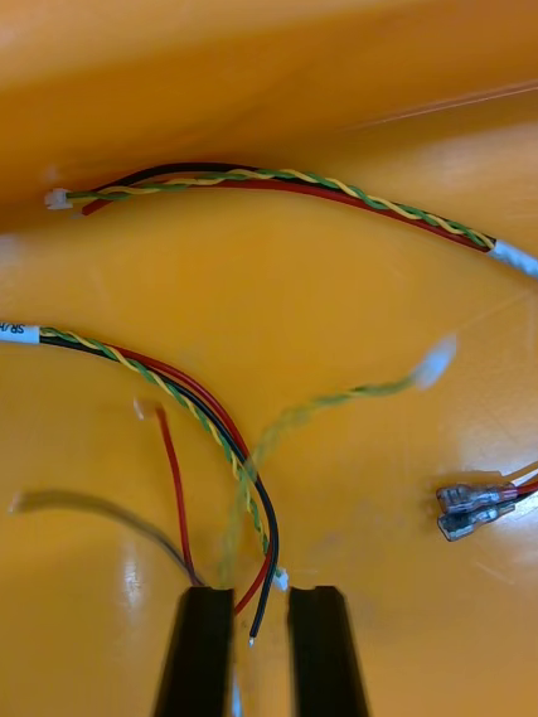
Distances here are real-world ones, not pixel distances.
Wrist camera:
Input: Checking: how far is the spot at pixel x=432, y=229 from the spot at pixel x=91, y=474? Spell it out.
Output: Eleven centimetres
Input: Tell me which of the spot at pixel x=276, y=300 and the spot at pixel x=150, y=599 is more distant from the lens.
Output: The spot at pixel x=150, y=599
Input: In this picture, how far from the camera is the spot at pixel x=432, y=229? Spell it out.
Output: Twelve centimetres
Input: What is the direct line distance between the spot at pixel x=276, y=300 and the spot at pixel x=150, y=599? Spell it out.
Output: Ten centimetres
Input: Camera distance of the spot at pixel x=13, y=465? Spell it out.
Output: Thirteen centimetres
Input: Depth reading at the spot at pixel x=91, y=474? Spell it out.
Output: Thirteen centimetres
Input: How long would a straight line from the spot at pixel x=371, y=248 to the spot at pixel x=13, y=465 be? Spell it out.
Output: Eleven centimetres
